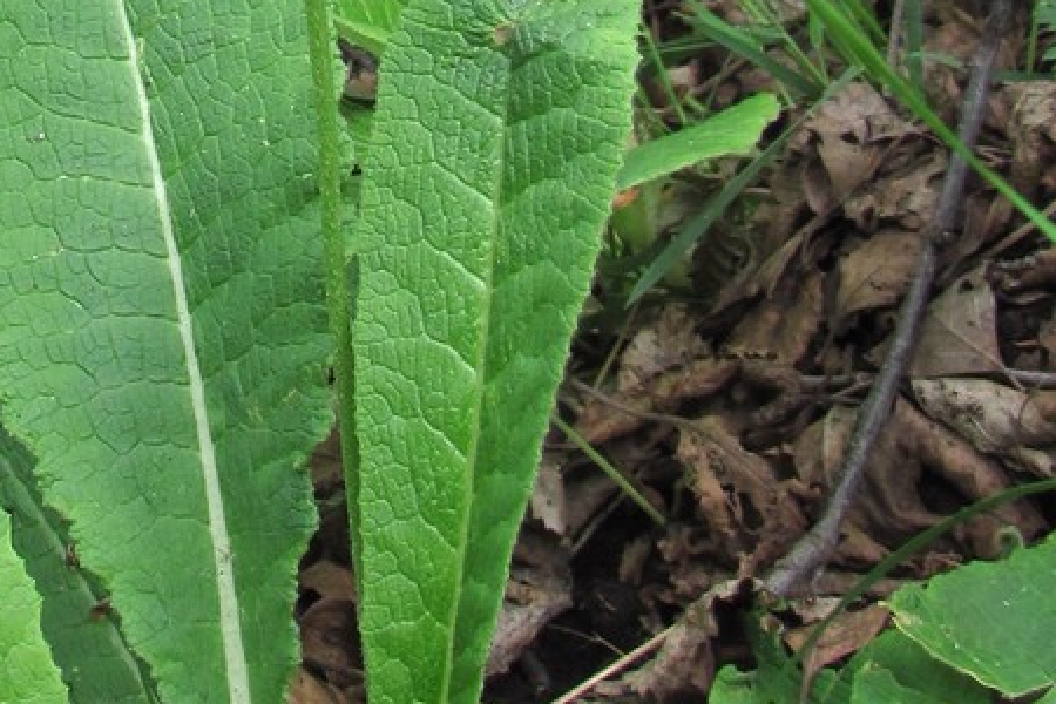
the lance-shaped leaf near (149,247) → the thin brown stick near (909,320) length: 10.5 centimeters.
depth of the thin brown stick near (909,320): 45.3 centimeters.
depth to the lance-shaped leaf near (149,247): 44.0 centimeters.
